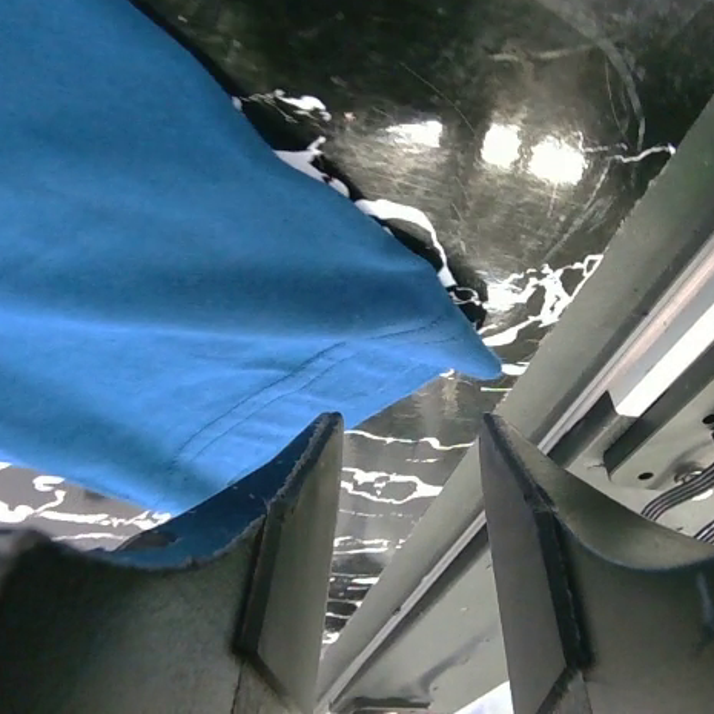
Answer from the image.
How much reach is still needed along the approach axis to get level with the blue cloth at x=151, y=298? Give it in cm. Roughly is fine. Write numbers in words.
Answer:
Four centimetres
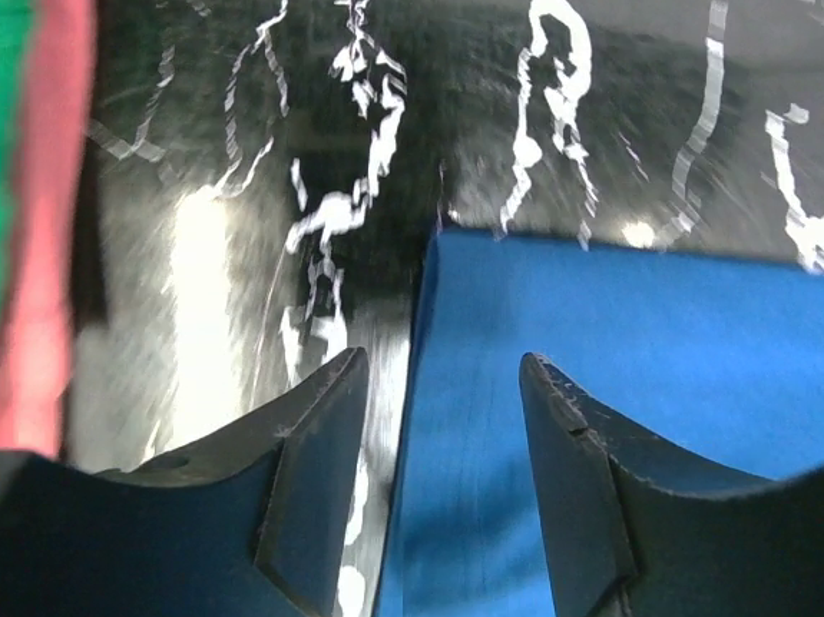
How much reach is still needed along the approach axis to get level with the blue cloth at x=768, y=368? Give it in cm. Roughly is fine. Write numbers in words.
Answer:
Two centimetres
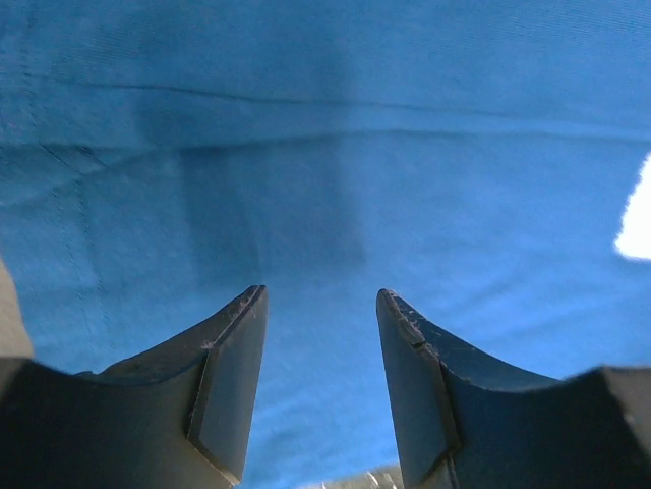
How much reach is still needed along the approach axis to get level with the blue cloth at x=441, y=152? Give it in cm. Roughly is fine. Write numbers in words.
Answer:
Five centimetres
